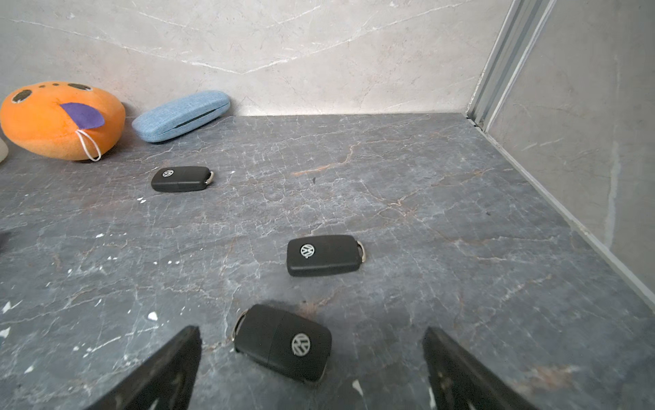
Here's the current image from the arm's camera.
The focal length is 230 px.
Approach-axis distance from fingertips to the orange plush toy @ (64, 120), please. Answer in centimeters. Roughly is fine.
It's 22 centimeters.
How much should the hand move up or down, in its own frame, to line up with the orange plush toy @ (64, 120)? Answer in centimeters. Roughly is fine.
Shift 5 centimeters up.
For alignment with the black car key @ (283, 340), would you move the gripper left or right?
The black car key @ (283, 340)? left.
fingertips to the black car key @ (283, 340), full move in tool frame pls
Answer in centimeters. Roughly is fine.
Shift 2 centimeters to the left, 6 centimeters down and 4 centimeters forward.
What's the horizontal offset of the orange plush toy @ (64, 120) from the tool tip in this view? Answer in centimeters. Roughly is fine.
My estimate is 30 centimeters to the left.
